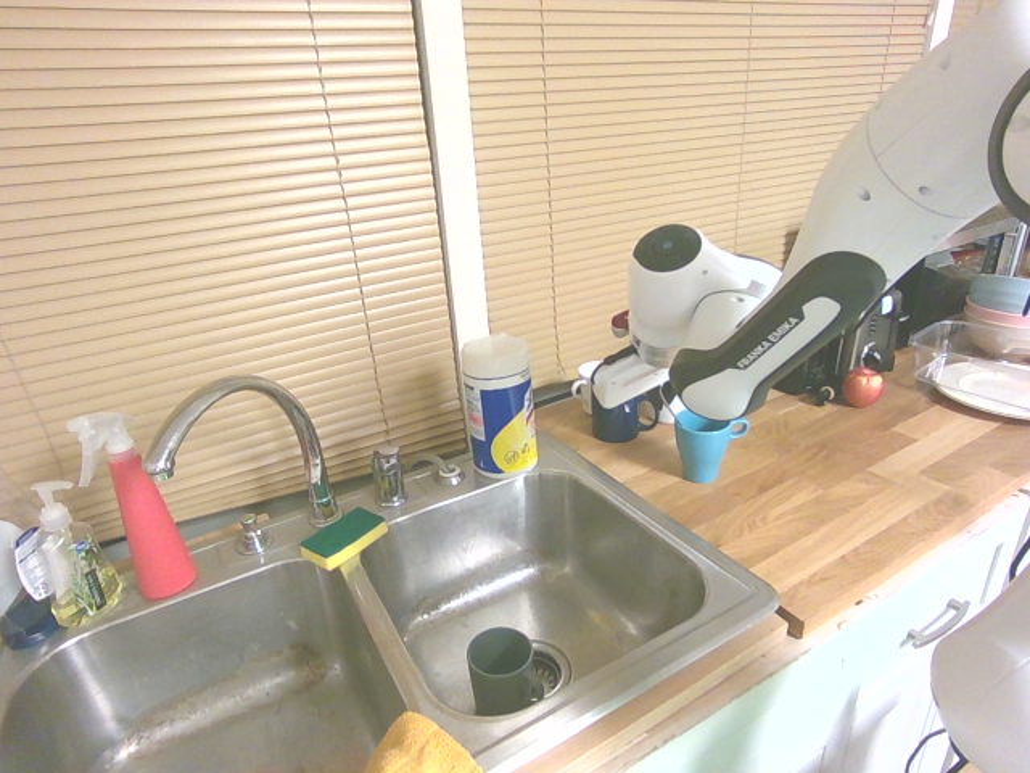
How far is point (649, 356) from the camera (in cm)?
77.9
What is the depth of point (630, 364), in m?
0.81
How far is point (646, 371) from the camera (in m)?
0.83
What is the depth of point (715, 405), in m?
0.64
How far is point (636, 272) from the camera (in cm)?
67.8
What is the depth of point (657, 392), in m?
0.90
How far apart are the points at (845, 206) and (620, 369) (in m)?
0.36
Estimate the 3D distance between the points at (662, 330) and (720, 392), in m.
0.13
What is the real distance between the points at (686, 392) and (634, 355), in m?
0.17
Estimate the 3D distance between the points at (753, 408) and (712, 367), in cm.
6.5
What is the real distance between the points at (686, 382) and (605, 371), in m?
0.17
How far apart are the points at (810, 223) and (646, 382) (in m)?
0.36
